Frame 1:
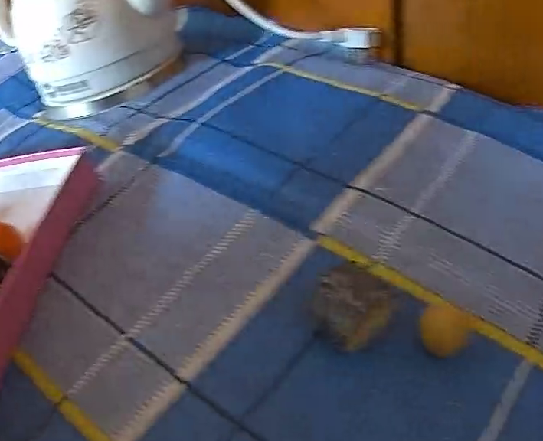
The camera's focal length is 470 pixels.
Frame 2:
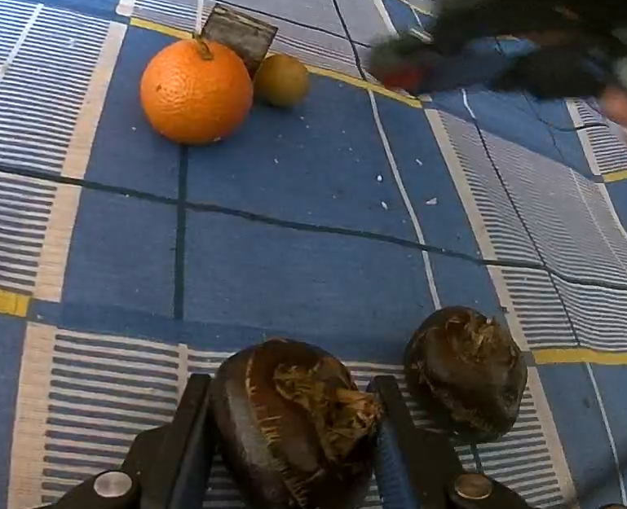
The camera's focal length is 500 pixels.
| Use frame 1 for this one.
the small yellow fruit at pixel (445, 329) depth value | 20 cm |
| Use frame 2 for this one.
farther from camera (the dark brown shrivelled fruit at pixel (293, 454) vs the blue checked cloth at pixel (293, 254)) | the blue checked cloth |
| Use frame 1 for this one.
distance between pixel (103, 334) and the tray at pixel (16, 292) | 6 cm |
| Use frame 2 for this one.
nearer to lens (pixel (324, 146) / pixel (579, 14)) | pixel (579, 14) |
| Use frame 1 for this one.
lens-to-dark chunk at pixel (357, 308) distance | 19 cm |
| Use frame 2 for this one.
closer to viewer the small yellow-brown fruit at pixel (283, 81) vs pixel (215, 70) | pixel (215, 70) |
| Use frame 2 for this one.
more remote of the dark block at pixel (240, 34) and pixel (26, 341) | the dark block at pixel (240, 34) |
